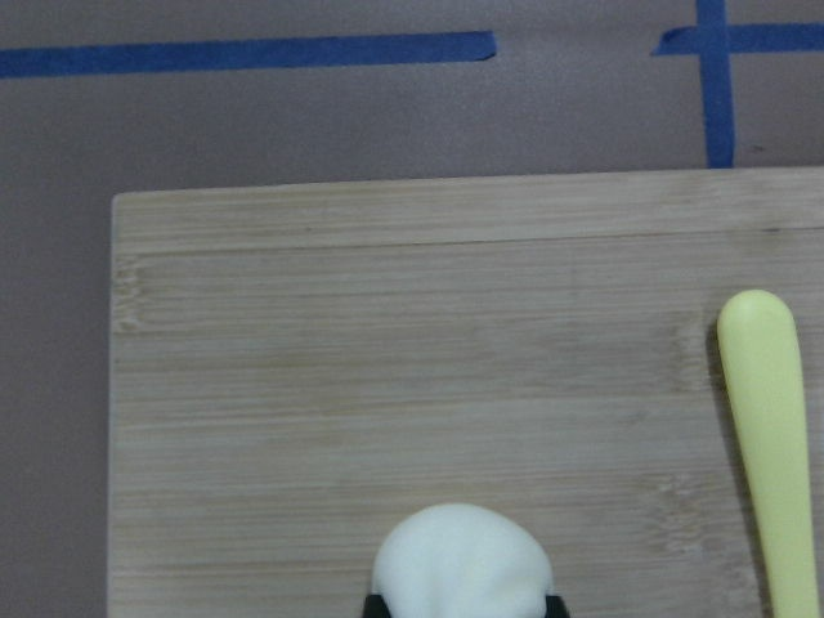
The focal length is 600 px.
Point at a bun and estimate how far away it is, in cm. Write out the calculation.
Pixel: (464, 567)
Edges: (375, 560), (549, 560)
Apparent size = 549 - 375 = 174 px
True size ≈ 4.6 cm
Depth = focal length * true size / apparent size = 600 * 4.6 / 174 = 15.9 cm
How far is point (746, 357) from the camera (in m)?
0.162
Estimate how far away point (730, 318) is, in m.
0.164
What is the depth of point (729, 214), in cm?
17.3
